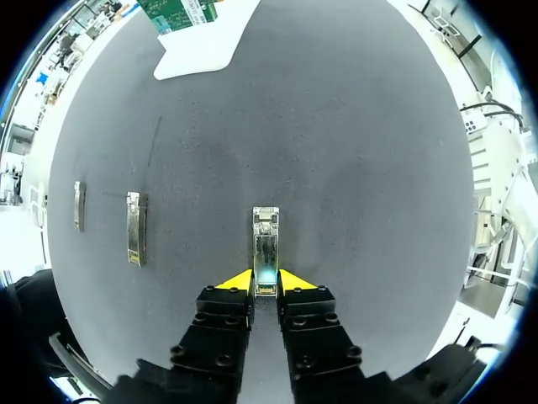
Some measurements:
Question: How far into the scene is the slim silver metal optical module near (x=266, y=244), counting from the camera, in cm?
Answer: 10.4

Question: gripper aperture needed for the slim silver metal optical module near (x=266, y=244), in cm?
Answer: 1.5

